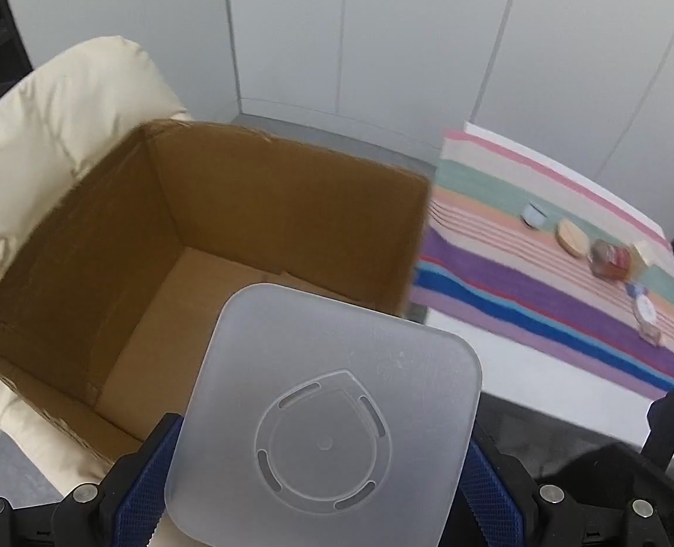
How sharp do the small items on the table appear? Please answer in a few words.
Somewhat blurry.

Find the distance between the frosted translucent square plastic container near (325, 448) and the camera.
The camera is 9.0 centimeters from the frosted translucent square plastic container near (325, 448).

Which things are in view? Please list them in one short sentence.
In view are a translucent plastic container held by a gripper, an open cardboard box, a cream padded seat, and a white table with a striped cloth and several small items.

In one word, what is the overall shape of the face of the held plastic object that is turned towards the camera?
Square

